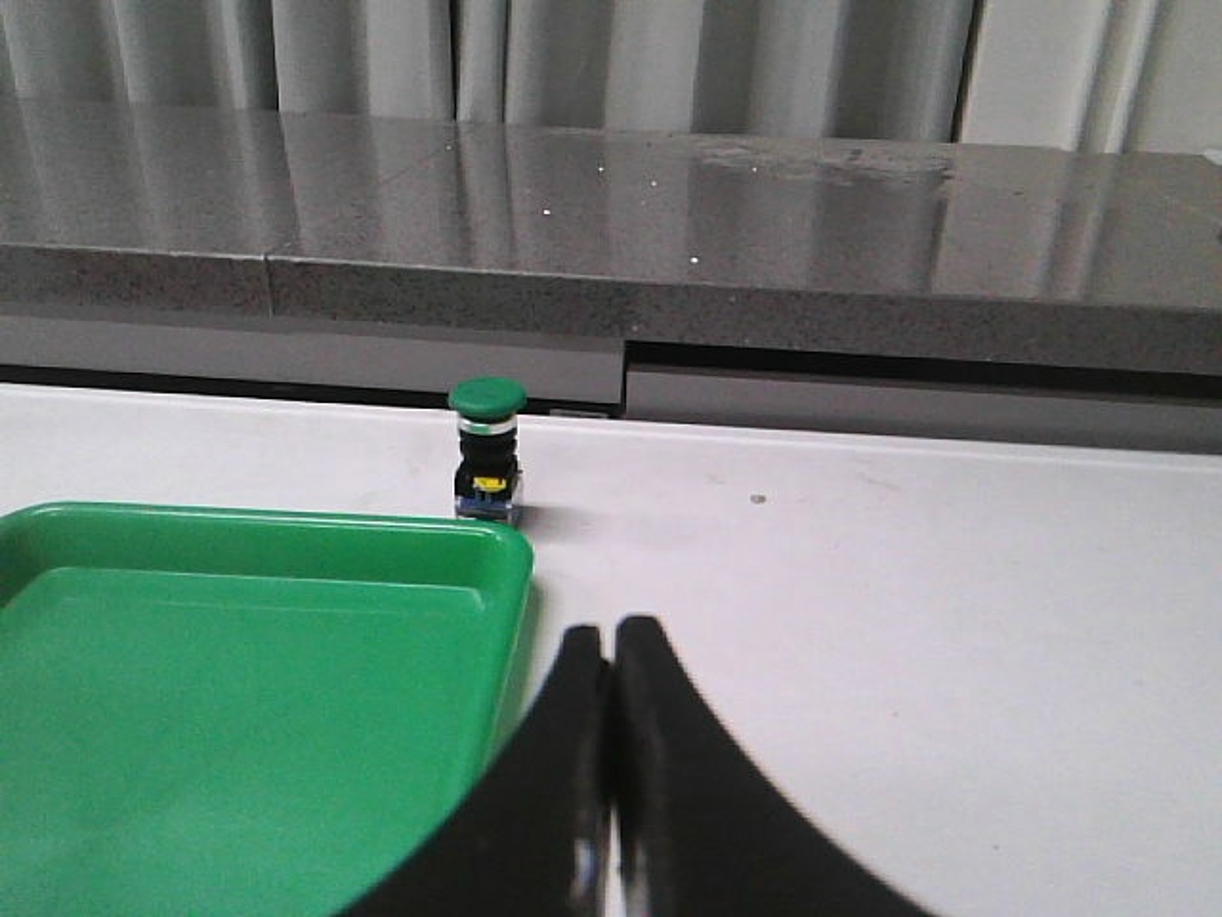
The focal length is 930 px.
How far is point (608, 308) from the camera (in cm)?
58.6
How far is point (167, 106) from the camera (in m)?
1.12
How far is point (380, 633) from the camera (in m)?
0.42
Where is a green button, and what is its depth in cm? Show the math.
Location: (482, 400)
Edges: (449, 399), (526, 399)
Span in the image = 526 − 449 = 77 px
Actual span ≈ 3.7 cm
Distance from the camera = focal length × actual span ÷ span in the image = 930 × 3.7 ÷ 77 = 44.7 cm
